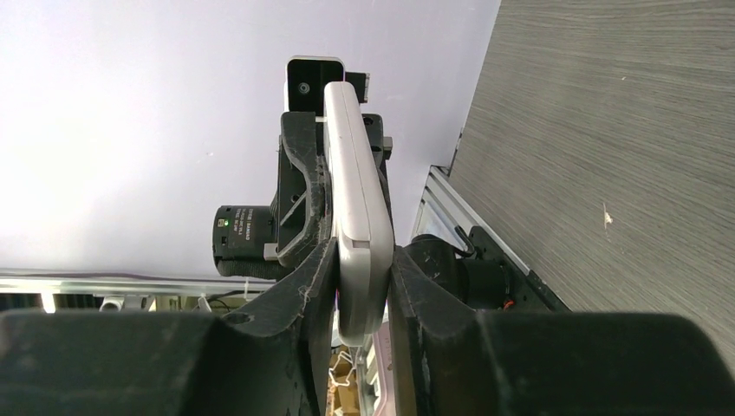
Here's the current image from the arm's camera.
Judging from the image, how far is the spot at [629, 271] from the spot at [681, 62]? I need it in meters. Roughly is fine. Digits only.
0.17
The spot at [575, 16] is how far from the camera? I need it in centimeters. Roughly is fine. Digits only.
40
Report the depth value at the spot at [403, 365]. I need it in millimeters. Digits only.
89
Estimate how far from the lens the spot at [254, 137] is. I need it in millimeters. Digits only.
644
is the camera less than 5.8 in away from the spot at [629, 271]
no
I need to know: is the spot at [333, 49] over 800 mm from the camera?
no
